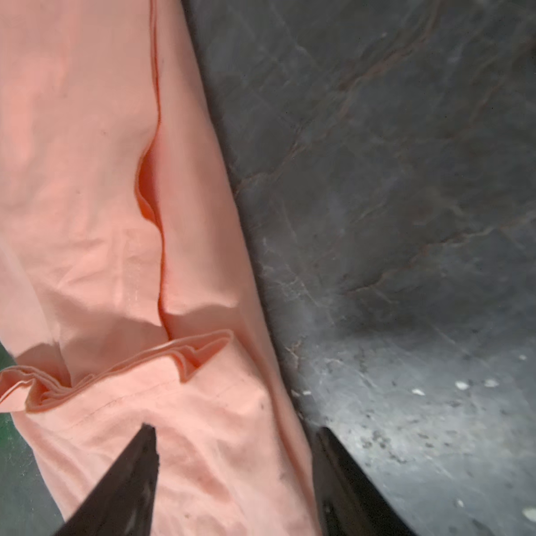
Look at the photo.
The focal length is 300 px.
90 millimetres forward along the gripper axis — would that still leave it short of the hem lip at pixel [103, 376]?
No
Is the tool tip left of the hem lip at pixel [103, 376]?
No
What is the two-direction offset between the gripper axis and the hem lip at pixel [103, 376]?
Left by 63 millimetres, down by 22 millimetres
